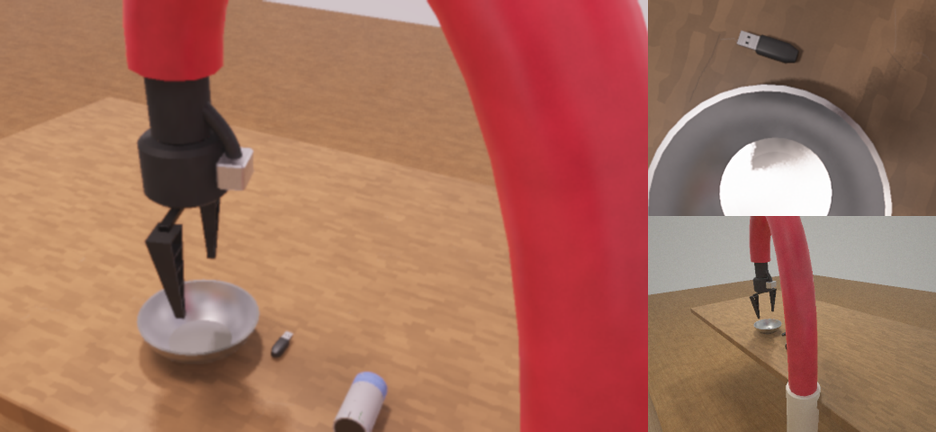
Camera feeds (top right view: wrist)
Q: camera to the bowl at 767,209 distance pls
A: 0.204 metres.
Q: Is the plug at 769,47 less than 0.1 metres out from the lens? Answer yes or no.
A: No.
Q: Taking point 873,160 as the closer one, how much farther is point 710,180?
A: 0.037 metres.
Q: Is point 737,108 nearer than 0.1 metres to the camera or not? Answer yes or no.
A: No.
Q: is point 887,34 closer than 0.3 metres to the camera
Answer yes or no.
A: Yes.
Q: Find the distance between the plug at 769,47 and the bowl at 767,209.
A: 0.095 metres.
